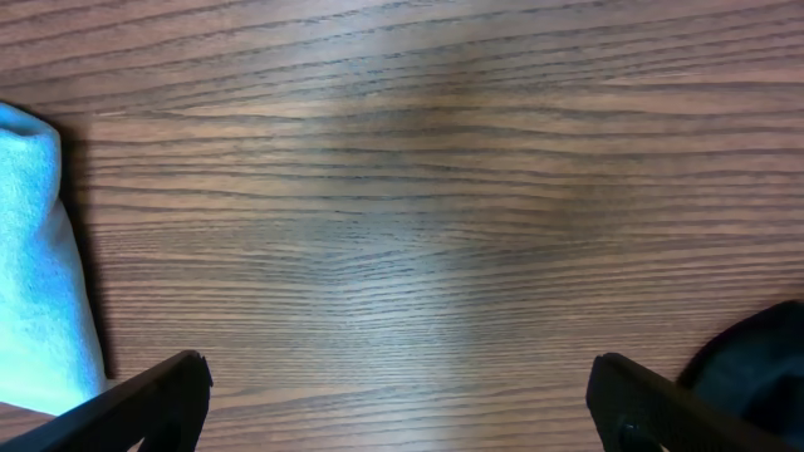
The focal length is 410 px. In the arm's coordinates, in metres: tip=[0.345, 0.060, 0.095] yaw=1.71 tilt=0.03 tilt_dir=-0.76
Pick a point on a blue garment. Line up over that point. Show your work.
Blue garment: pixel (52, 362)
Where the gripper would land: (405, 203)
Error right in the picture ≈ -0.178 m
Error up in the picture ≈ -0.078 m
Picture right, in the arm's axes = (cos(yaw), sin(yaw)) = (cos(1.71), sin(1.71)) = (-0.139, 0.990)
Picture up, in the arm's axes = (-sin(yaw), cos(yaw)) = (-0.990, -0.139)
Move = error right × picture right + error up × picture up = -0.178 × (-0.139, 0.990) + (-0.078) × (-0.990, -0.139) = (0.102, -0.165) m
Goal = tip + move = (0.345, 0.060) + (0.102, -0.165) = (0.447, -0.105) m
Length of the move = √(0.102² + (-0.165)²) = 0.194 m
Lined up before the move (within 0.02 m)? 0.194 ≥ 0.02, so no
